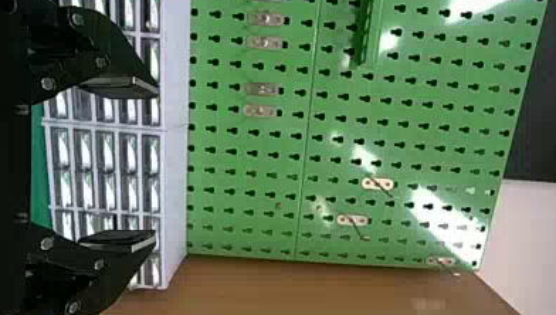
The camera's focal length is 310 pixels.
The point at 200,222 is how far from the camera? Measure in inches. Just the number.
33.3
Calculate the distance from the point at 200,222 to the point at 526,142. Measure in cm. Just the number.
96.9
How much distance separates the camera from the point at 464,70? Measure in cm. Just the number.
75.1
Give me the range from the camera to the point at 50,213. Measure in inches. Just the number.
25.5
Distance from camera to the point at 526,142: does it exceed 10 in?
yes
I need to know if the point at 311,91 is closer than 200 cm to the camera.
yes
